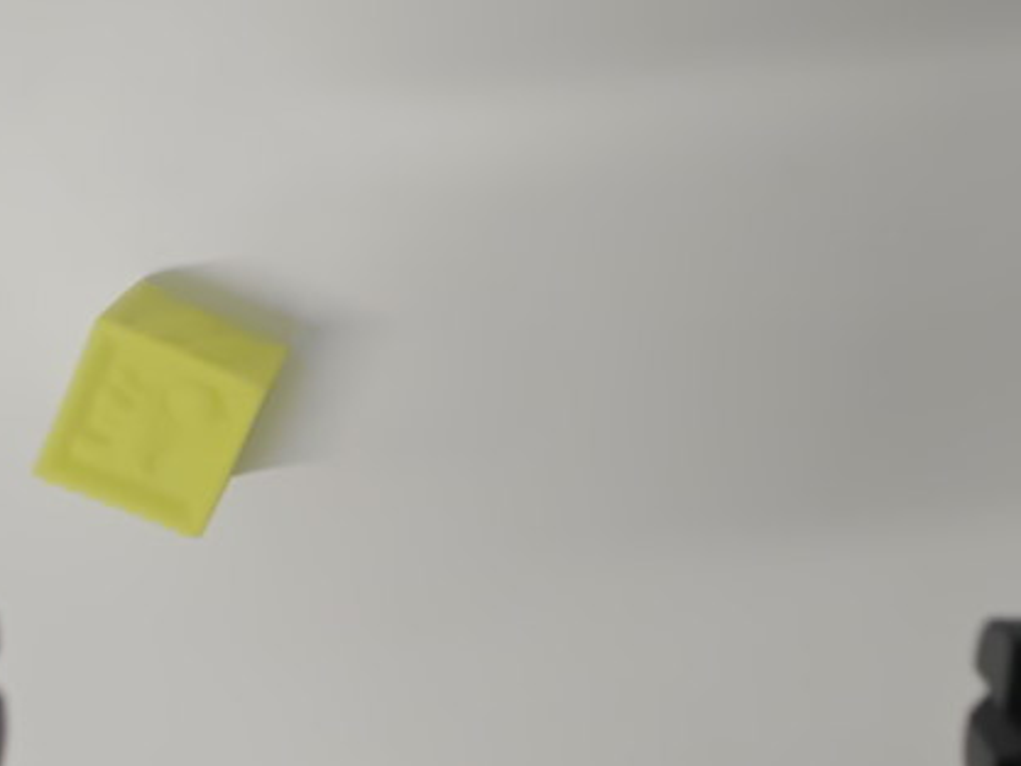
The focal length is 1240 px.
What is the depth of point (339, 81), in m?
0.403
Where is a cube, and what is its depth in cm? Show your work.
Pixel: (170, 385)
Edges: (113, 505), (205, 310)
Span in the image = sqrt((205 - 113)**2 + (505 - 310)**2) = 216 px
True span ~ 6.9 cm
Depth = focal length * true span / span in the image = 1240 * 6.9 / 216 = 39.6 cm
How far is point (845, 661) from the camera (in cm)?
45.4
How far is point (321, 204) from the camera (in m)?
0.411
